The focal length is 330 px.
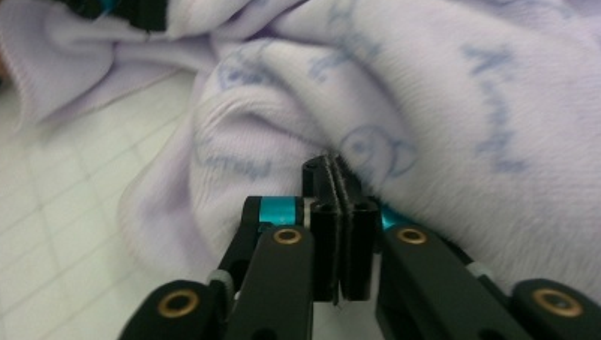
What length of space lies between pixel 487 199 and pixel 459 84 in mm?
26

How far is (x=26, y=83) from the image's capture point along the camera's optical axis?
15.4cm

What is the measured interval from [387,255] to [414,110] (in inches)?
1.32

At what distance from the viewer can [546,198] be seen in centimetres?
6.3

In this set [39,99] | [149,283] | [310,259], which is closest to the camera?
[310,259]

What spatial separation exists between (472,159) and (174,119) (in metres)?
0.136

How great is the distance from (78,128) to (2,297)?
0.084 metres

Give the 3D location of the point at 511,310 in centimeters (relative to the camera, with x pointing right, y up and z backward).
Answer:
(3.7, -2.5, -5.7)

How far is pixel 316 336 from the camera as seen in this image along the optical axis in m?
0.099

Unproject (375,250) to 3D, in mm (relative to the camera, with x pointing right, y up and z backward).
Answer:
(18, -20, -81)

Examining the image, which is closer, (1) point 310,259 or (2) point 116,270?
(1) point 310,259

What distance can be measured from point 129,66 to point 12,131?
2.82 inches

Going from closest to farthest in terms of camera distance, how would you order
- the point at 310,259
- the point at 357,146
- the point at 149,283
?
the point at 310,259 < the point at 357,146 < the point at 149,283

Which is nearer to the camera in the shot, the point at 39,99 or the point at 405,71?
the point at 405,71

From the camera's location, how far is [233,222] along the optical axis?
0.093 metres

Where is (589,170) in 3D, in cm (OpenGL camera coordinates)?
(5.5, 0.0, -6.2)

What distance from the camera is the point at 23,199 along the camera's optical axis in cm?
14.8

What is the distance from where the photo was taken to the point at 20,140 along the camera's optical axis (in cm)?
17.1

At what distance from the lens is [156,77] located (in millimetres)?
180

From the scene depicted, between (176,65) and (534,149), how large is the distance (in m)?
0.169

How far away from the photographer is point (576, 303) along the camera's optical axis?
0.054 m

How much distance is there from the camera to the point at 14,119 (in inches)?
7.13
